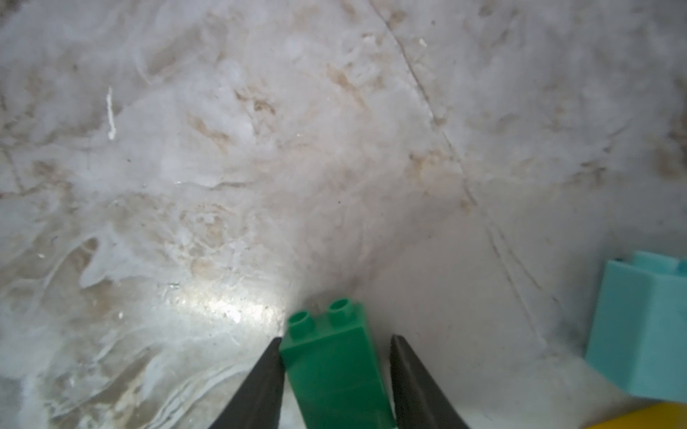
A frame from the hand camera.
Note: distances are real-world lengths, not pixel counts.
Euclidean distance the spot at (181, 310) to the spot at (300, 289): 5cm
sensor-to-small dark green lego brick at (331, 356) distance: 8cm
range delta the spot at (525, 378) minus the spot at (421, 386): 3cm
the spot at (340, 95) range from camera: 9cm
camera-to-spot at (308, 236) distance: 9cm
